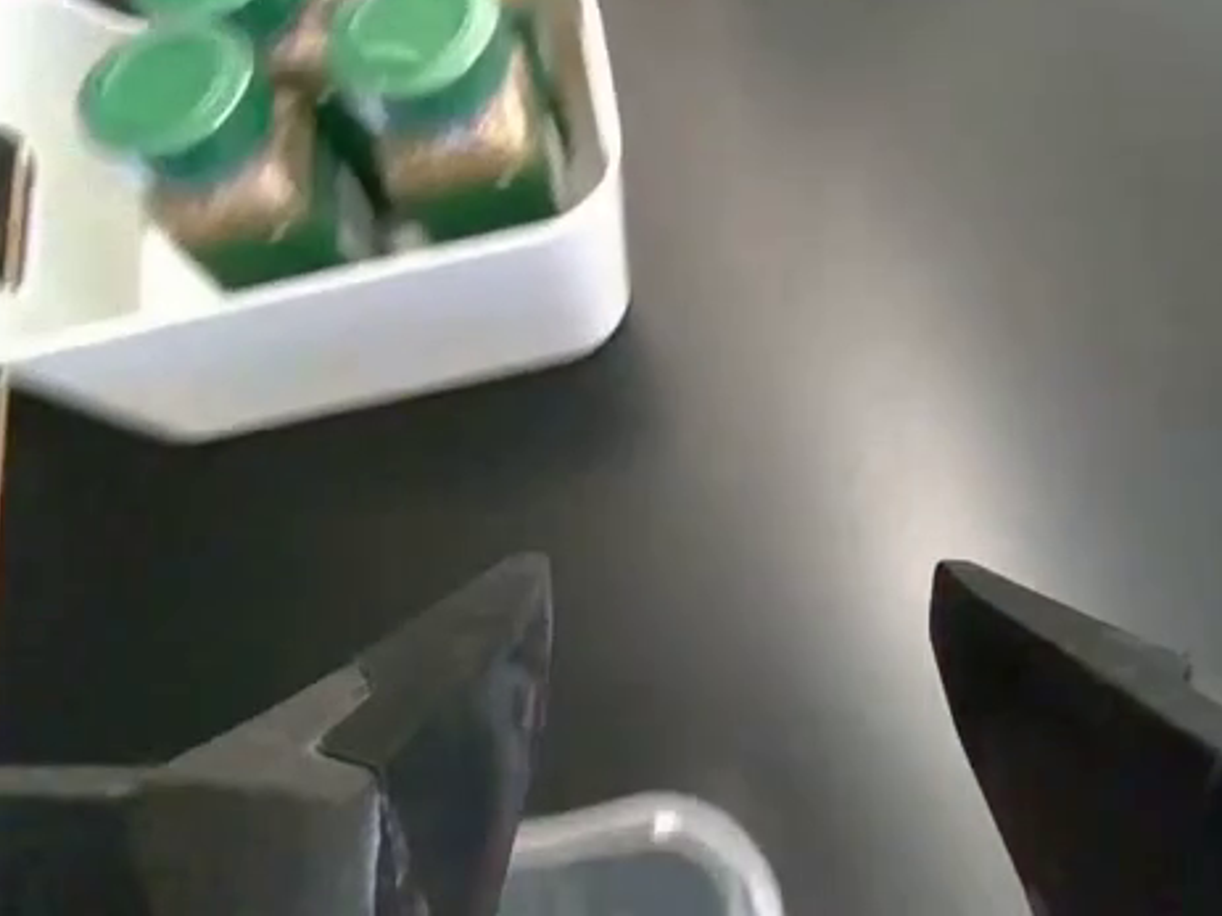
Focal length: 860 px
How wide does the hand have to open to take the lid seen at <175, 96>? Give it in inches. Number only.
1.8

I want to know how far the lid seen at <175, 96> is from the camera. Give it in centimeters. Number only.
21.2

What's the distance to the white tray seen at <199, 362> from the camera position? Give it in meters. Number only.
0.253

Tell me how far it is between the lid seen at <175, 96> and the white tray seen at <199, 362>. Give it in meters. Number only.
0.076

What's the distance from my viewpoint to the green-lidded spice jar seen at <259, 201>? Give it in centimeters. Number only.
22.7

